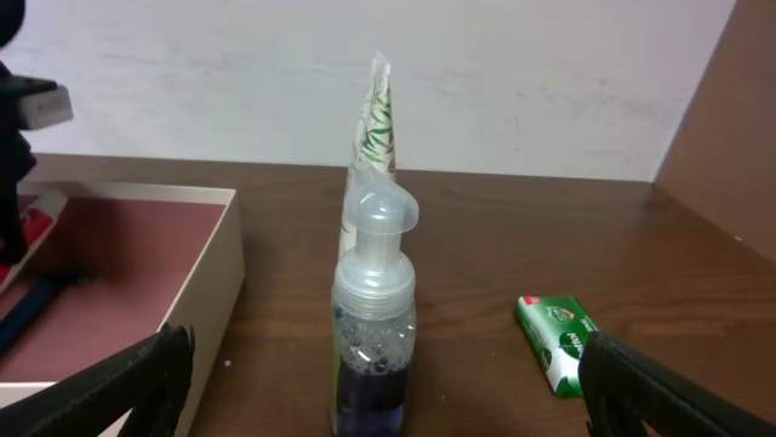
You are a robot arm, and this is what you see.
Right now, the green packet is 267 millimeters from the gripper tips.
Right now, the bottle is 89 millimeters from the gripper tips.
